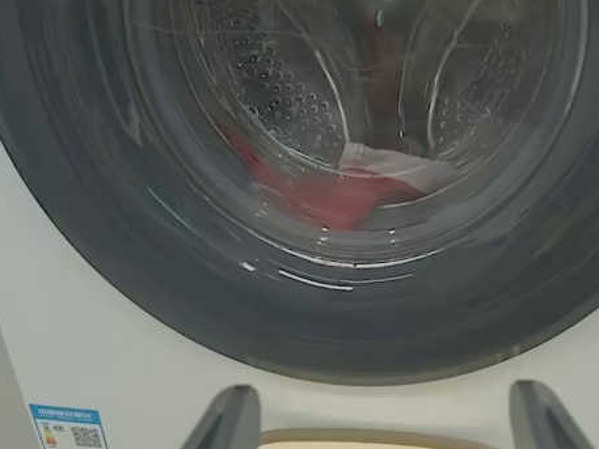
Operator: What's the distance from my viewpoint to point <304, 360> in cm? Roughly is fine. Spell it out.
Robot: Forty-nine centimetres
Operator: Depth to point <277, 386>, please. Report lengths in cm. Roughly is fine. Spell it out.
Robot: Fifty-five centimetres
Operator: What's the distance between point <490, 299> and point <304, 360> in cm? Roughly is fine. Spell it out.
Robot: Fifteen centimetres
Operator: Point <430, 191> and point <337, 56>: distance in cm? Roughly is fine. Spell it out.
Robot: Thirteen centimetres
Operator: How far are point <241, 278> and point <277, 386> from each other in cm? Roughly is fine. Spell it out.
Robot: Twelve centimetres
Operator: Identify whichever of point <490, 299> and point <439, 145> lies farther from the camera.
Robot: Point <439, 145>
Operator: Point <430, 191> is how far from the camera in cm? Roughly is fine. Spell it out.
Robot: Fifty-two centimetres
